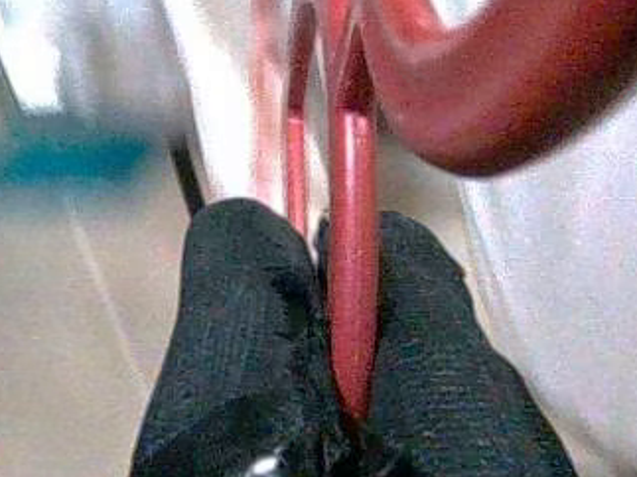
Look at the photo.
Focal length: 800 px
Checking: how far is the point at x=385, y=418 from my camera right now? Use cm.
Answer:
6.5 cm
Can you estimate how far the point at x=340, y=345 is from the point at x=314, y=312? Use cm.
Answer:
0.4 cm
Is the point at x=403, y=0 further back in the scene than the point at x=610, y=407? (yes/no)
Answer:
No
